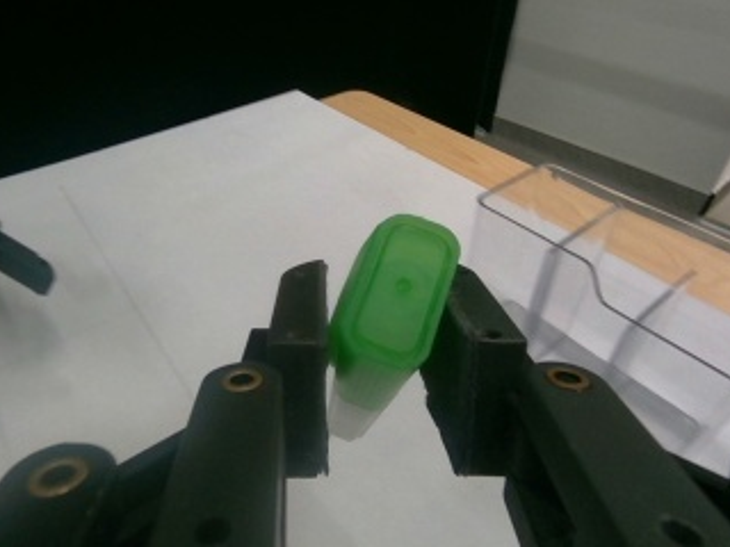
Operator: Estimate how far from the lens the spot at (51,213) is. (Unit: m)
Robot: approximately 0.403 meters
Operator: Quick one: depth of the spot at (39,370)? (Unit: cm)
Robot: approximately 28.3 centimeters
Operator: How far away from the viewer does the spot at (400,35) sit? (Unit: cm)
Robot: approximately 136.4 centimeters
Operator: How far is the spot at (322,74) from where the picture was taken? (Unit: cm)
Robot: approximately 120.9 centimeters
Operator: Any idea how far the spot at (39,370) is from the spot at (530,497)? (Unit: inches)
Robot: approximately 12.0 inches
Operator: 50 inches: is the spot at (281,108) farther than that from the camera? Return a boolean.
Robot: false
